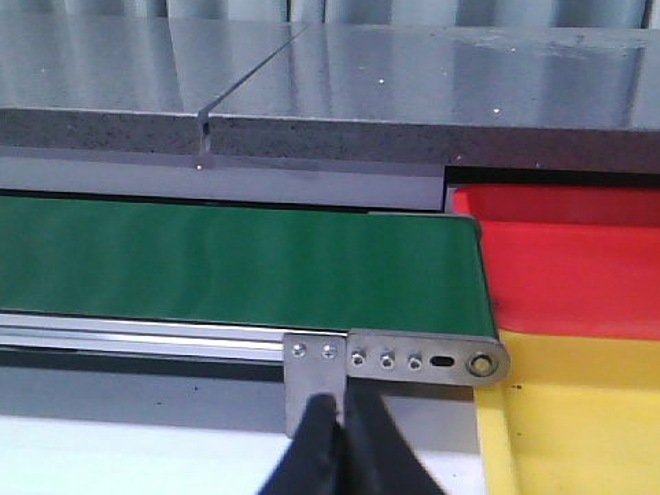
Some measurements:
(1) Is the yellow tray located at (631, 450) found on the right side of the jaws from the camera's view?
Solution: yep
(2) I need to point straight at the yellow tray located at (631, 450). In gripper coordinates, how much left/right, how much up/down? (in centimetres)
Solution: right 15.2 cm; down 15.1 cm
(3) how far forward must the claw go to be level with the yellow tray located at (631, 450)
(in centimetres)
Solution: around 20.6 cm
